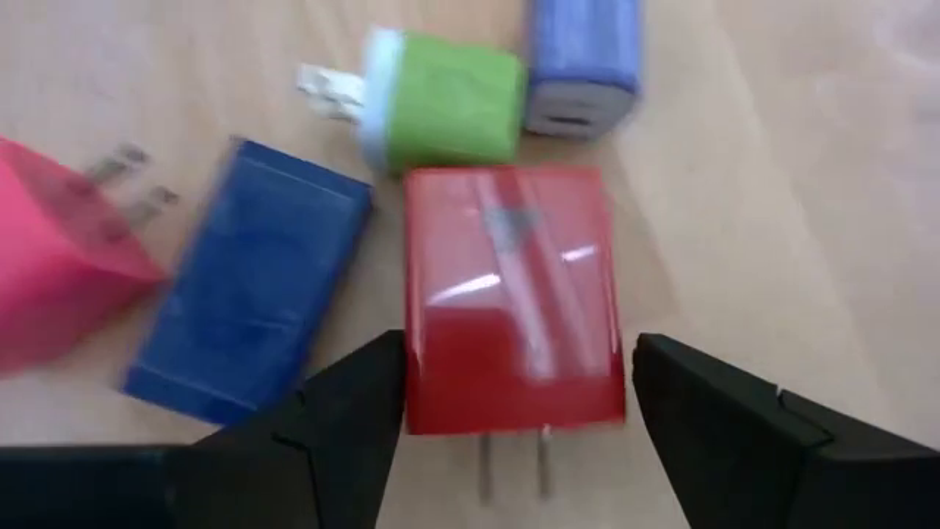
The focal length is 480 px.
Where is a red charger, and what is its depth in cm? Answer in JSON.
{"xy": [513, 294], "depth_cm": 9.3}
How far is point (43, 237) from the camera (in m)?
0.086
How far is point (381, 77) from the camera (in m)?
0.101
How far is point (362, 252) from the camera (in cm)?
12.2
